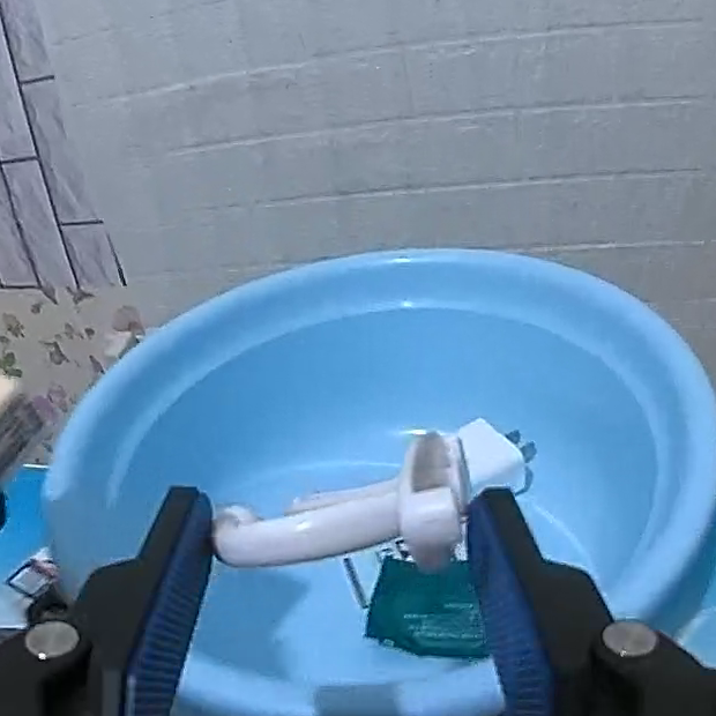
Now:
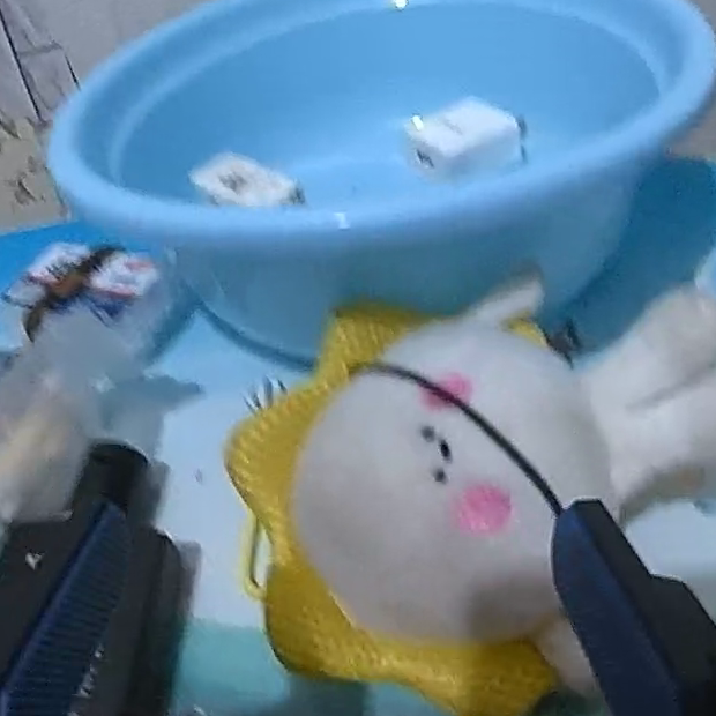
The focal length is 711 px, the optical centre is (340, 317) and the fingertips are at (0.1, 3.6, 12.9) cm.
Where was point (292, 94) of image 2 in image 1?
[302, 394]
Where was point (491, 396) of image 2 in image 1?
out of view
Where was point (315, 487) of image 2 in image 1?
out of view
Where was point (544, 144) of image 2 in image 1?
[548, 472]
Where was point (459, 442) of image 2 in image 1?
out of view
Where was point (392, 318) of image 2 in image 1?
out of view
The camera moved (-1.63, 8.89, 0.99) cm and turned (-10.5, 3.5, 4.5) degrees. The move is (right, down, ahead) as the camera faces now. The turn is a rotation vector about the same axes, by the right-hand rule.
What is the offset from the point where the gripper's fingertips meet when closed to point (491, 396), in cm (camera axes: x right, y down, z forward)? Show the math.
Match in image 1: out of view, so can't triangulate
Estimated depth ≈ 15.1 cm
Right of the camera = (x − centre x) × depth / focal length = (491 − 340) × 15.1 / 711 = 3.2 cm
Down from the camera = (y − centre y) × depth / focal length = (396 − 317) × 15.1 / 711 = 1.7 cm
Offset = (right, down, depth) − fingertips = (3.2, 1.7, 15.1) − (0.1, 3.6, 12.9) = (3.1, -1.9, 2.2) cm
Would closing now pinch that exact spot? no
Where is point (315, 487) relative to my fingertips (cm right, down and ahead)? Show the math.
Match in image 1: out of view, so can't triangulate
Estimated depth ≈ 15.8 cm
Right of the camera = (x − centre x) × depth / focal length = (315 − 340) × 15.8 / 711 = -0.6 cm
Down from the camera = (y − centre y) × depth / focal length = (487 − 317) × 15.8 / 711 = 3.8 cm
Offset = (right, down, depth) − fingertips = (-0.6, 3.8, 15.8) − (0.1, 3.6, 12.9) = (-0.7, 0.2, 2.9) cm
Would closing now pinch that exact spot? no
